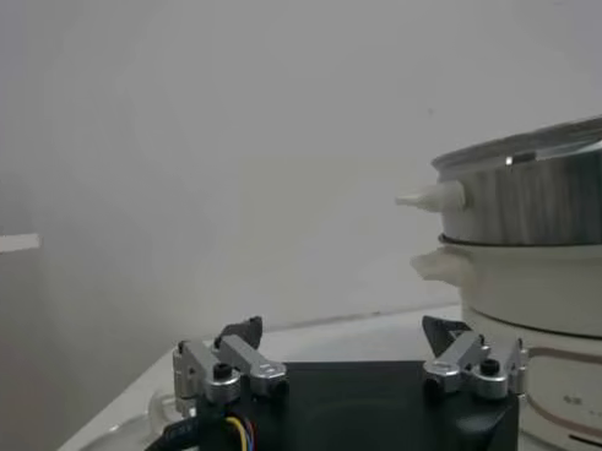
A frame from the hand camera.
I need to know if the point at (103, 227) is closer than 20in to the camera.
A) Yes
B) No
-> B)
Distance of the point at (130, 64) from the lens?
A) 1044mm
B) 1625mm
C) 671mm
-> C)
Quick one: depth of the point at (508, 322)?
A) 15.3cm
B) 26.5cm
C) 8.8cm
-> B)
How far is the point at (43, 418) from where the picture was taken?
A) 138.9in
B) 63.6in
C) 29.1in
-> C)
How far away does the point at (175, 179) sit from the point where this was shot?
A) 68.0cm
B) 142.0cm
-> A)
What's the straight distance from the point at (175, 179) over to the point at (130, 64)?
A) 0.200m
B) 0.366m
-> A)
